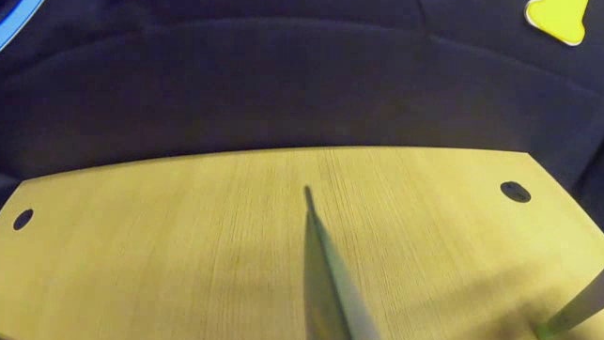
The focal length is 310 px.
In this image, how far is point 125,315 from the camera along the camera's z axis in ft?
0.787

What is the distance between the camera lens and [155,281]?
10.93 inches

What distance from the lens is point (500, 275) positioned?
0.825ft

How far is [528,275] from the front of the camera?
0.244 metres

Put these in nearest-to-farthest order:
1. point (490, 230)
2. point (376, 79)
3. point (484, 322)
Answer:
point (484, 322) < point (490, 230) < point (376, 79)

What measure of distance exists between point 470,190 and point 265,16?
0.377 metres

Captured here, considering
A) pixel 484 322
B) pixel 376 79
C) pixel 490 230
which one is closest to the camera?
pixel 484 322

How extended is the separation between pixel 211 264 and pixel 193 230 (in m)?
0.065

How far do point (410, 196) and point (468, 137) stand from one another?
7.55 inches

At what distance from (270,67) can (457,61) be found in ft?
0.836

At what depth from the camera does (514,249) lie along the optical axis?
28.0 centimetres

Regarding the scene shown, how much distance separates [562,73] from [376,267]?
1.540 ft

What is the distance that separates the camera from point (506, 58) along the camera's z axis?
1.102ft

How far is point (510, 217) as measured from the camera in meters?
0.327

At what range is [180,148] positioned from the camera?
1.492ft

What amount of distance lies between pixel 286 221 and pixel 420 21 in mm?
330

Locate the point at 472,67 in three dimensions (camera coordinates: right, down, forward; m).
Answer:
(0.231, -0.182, 0.361)

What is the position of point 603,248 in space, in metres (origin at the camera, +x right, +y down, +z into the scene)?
(0.437, 0.107, 0.259)

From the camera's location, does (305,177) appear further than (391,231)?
Yes

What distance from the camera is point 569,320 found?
0.492ft

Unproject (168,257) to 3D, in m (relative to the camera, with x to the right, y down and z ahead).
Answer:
(-0.156, 0.103, 0.306)

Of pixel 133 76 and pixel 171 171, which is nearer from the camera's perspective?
pixel 133 76
